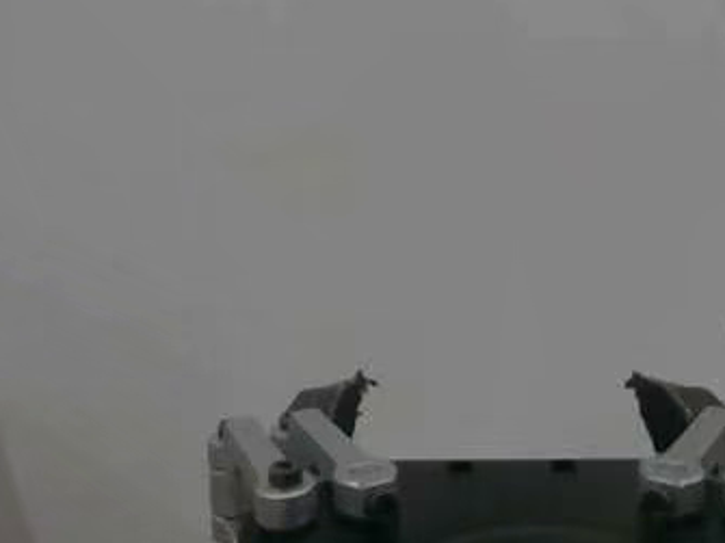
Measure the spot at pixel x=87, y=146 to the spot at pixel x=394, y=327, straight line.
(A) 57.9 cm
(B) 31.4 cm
(B) 31.4 cm

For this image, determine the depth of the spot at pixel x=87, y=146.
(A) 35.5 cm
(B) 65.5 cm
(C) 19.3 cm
(B) 65.5 cm

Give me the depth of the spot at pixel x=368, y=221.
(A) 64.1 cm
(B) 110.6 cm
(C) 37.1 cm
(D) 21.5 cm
(A) 64.1 cm

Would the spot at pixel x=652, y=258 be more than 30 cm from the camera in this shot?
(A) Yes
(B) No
(A) Yes

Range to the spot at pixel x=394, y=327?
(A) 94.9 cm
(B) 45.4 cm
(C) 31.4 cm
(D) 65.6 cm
(D) 65.6 cm

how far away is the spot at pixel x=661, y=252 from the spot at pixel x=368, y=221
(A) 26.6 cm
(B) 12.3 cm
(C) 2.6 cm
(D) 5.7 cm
(A) 26.6 cm

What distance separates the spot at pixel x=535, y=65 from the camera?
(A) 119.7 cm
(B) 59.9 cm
(B) 59.9 cm

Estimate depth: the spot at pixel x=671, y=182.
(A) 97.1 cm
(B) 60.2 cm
(B) 60.2 cm

